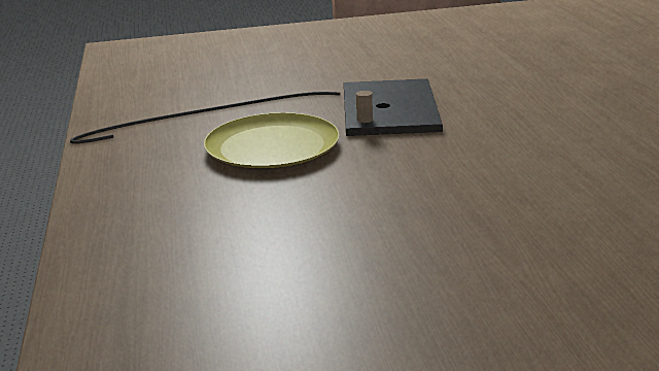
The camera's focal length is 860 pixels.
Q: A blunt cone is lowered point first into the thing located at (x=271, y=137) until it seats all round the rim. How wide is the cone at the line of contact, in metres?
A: 0.140
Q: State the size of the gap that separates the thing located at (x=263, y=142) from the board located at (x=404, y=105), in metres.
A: 0.010
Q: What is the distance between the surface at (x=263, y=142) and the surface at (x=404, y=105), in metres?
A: 0.174
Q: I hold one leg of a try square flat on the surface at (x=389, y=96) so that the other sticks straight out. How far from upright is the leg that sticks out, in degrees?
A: 0
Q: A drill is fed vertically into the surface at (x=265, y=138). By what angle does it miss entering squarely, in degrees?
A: 0
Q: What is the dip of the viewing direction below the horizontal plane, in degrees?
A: 26
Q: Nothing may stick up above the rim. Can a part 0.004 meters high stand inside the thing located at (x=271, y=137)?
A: Yes
